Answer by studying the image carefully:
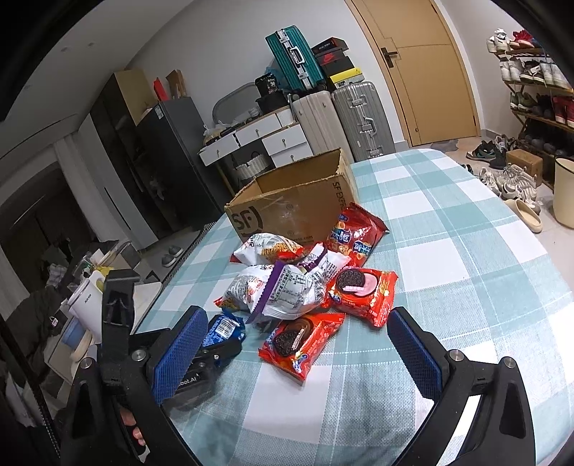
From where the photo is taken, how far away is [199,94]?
6.573 ft

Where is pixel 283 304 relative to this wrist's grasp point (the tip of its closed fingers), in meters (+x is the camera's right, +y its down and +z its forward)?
(-0.013, 0.014, 0.061)

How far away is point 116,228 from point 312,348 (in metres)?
4.098

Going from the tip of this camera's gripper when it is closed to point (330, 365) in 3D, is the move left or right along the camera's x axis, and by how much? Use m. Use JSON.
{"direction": "right", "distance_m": 0.031}

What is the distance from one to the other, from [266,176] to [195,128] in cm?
230.5

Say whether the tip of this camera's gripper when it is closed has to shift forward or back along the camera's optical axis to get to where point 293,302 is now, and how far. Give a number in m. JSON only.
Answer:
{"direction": "forward", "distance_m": 0.061}

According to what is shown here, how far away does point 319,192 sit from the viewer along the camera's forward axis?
0.289 metres

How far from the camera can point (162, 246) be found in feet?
9.079

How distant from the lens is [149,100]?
6.178ft

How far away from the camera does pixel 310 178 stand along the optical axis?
1.452 feet

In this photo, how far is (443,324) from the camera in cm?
16.4

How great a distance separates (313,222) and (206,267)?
0.286 metres

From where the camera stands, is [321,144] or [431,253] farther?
[321,144]

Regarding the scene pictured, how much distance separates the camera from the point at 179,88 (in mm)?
1895

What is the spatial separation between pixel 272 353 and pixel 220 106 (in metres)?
2.646

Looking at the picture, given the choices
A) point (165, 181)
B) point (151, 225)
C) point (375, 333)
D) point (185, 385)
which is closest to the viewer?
point (185, 385)

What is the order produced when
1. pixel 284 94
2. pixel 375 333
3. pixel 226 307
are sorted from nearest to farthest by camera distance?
pixel 375 333 → pixel 226 307 → pixel 284 94

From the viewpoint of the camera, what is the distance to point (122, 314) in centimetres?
13.7

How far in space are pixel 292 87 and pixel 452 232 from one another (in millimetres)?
1866

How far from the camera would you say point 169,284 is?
19.12 inches

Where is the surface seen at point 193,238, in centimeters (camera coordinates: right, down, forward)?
(-123.6, -11.4, 243.8)

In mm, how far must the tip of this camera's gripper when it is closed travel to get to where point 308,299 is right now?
72

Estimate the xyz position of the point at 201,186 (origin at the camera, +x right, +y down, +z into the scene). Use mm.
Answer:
(-1048, -671, 2190)

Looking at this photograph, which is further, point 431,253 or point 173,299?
point 173,299

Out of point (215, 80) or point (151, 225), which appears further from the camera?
point (151, 225)

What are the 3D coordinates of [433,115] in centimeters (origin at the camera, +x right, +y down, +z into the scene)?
(151.2, -147.3, 175.7)

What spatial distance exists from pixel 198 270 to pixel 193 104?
8.595 ft
